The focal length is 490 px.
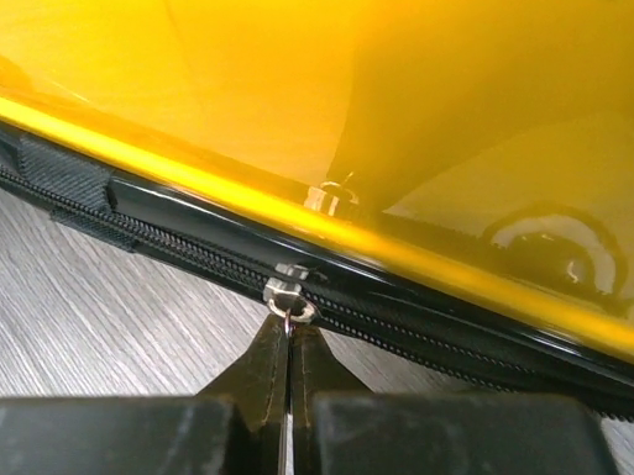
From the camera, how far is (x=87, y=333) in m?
0.242

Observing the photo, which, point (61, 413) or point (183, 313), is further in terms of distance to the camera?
point (183, 313)

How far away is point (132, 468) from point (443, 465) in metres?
0.023

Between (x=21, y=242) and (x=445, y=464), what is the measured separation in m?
0.284

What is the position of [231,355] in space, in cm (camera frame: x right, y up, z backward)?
(-4.1, -5.7, -23.0)

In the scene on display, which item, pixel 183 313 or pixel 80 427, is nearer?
pixel 80 427

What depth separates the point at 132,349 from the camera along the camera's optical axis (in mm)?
237

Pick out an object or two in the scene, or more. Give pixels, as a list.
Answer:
- black zipper [135, 239]

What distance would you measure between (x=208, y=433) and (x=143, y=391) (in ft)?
0.712

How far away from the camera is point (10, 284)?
0.254 meters

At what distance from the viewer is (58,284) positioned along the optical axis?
0.823 ft

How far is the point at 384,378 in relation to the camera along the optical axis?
0.720 feet

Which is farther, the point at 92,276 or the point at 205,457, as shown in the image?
the point at 92,276

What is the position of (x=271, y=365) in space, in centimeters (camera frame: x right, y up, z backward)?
(-1.0, -2.7, -10.1)

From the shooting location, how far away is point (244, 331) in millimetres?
233

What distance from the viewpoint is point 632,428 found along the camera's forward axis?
0.666 ft

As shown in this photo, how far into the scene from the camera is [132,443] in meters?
0.036

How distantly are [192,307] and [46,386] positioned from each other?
8.5 centimetres
